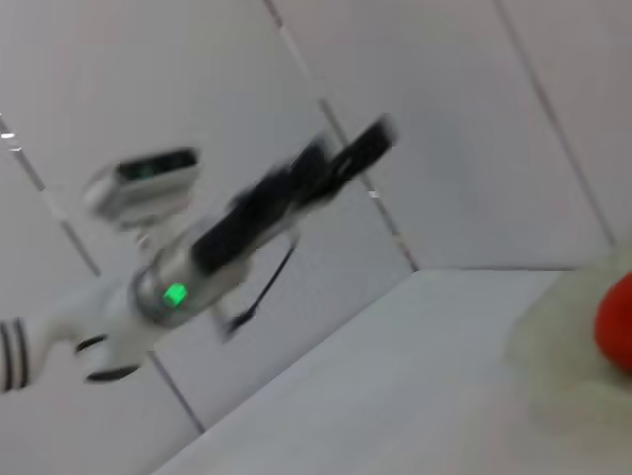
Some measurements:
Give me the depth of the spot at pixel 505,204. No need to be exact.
789 millimetres
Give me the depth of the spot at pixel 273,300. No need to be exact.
952 millimetres
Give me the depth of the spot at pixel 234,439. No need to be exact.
826 millimetres
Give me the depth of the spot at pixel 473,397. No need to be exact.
599 millimetres
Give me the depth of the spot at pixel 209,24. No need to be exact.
917 millimetres
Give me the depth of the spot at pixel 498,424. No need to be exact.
539 millimetres
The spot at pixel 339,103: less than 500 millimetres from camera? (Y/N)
N
